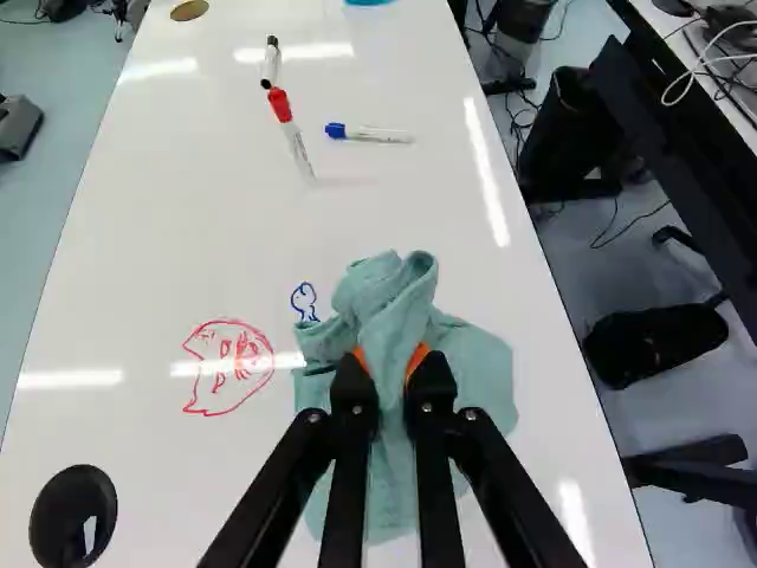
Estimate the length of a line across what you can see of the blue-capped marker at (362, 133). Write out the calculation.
Real size ≈ 12.6 cm
Endpoints: (324, 129), (413, 140)
Size in the image = √((413 − 324)² + (140 − 129)²) = 90 px
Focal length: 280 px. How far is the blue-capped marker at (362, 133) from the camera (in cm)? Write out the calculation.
Depth = focal length × real size / size in the image = 280 × 12.6 / 90 = 39.2 cm
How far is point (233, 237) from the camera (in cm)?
34.6
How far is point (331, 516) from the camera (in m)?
0.087
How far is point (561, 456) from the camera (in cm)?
25.9
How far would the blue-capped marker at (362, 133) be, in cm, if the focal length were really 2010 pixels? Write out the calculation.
Depth = focal length × real size / size in the image = 2010 × 12.6 / 90 = 281.4 cm
